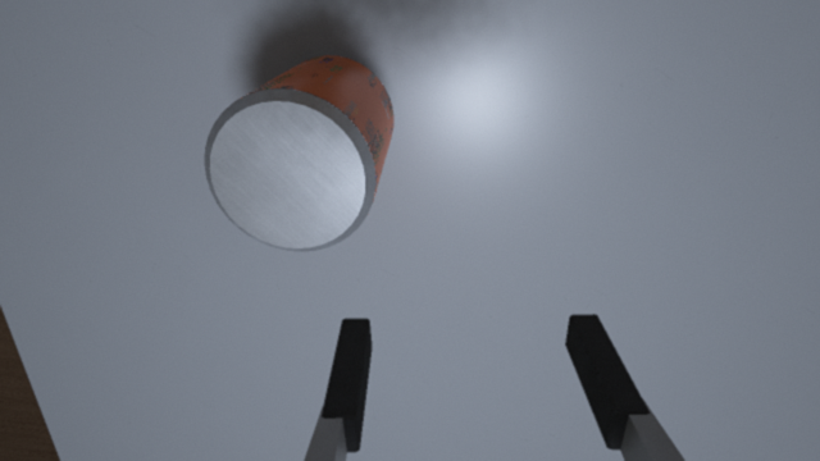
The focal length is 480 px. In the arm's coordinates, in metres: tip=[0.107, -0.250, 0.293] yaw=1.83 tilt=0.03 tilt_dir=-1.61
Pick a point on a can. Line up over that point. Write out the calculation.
Can: pixel (303, 154)
Going straight down, the gripper lands at: (447, 113)
Offset right in the image: about -0.061 m
Offset up in the image: about 0.010 m (measured parallel to the ground, though from here the point appears below the landing spot)
Image right, in the arm's axes = (cos(yaw), sin(yaw)) = (cos(1.83), sin(1.83)) = (-0.256, 0.967)
Image up, in the arm's axes = (-sin(yaw), cos(yaw)) = (-0.967, -0.256)
Move = offset right * image right + offset up * image up = -0.061 * (-0.256, 0.967) + 0.010 * (-0.967, -0.256) = (0.006, -0.062) m
Goal = tip + move = (0.107, -0.250) + (0.006, -0.062) = (0.113, -0.312) m
Distance to move = sqrt(0.006^2 + (-0.062)^2) = 0.062 m
Lined up before moving (within 0.02 m)? 0.062 >= 0.02, so no
